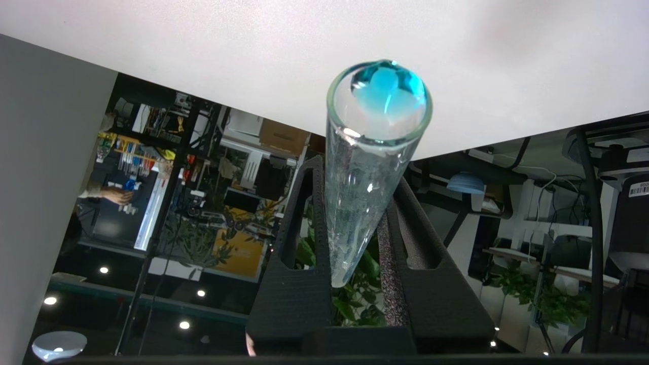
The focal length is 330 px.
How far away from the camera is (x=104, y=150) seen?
2.110 m

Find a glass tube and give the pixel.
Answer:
[362, 192]

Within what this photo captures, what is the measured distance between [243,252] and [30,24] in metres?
3.101

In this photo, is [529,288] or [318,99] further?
[529,288]

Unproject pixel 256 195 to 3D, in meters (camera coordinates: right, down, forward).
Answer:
(-0.575, 0.136, 2.899)

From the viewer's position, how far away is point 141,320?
318.8 centimetres

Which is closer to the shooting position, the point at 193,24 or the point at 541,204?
the point at 193,24

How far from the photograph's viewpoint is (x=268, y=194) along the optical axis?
9.790 ft

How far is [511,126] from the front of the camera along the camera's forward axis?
10.26 inches

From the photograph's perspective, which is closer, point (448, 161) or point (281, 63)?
point (281, 63)

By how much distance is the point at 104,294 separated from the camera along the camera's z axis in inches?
127.13

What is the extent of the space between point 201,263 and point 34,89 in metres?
2.891

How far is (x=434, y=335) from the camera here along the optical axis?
66 mm

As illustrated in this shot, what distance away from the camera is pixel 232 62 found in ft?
0.971

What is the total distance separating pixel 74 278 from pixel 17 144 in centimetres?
338.0

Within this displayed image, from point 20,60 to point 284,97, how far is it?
0.468m

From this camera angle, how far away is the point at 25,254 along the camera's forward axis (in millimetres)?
646

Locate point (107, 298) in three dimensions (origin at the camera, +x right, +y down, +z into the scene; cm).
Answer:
(-213.7, 118.6, 323.4)
